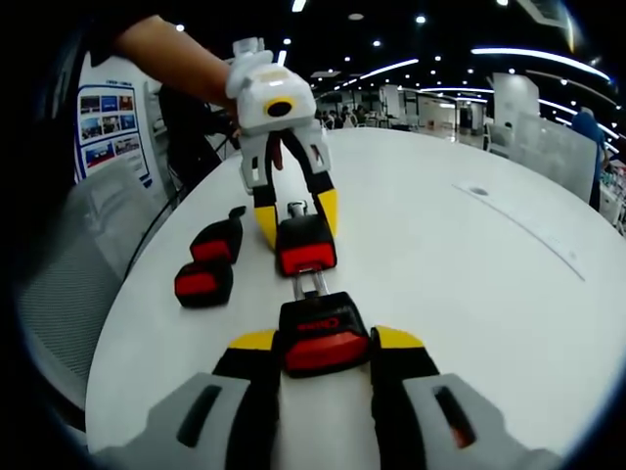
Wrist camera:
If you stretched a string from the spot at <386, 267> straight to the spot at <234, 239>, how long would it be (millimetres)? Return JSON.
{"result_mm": 158}
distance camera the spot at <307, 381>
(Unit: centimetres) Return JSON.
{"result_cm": 10.4}
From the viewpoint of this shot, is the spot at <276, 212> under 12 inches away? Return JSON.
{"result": true}
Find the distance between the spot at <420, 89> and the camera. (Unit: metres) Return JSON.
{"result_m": 4.595}
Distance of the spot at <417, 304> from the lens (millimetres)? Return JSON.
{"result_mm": 140}
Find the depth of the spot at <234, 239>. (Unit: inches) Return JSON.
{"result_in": 8.3}
